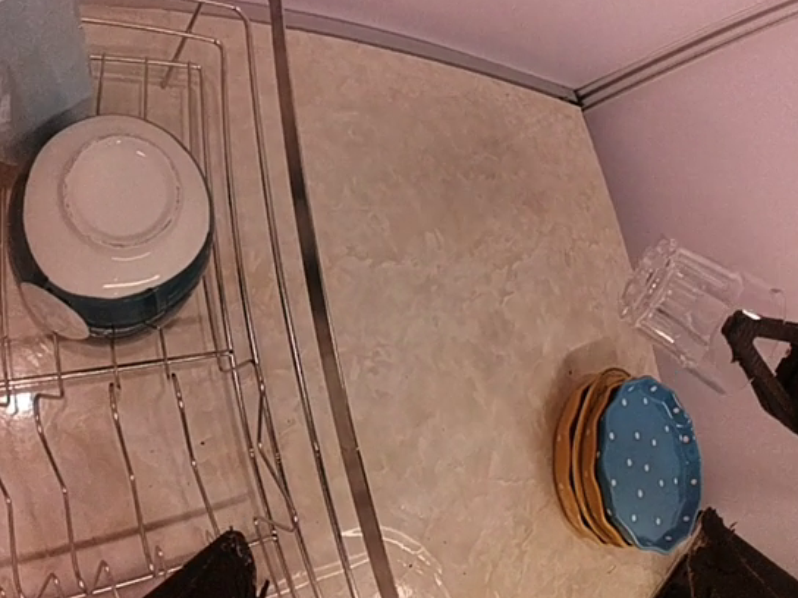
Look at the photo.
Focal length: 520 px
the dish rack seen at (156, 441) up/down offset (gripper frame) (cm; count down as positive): 9
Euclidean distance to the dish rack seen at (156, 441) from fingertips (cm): 24
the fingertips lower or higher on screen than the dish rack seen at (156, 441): lower
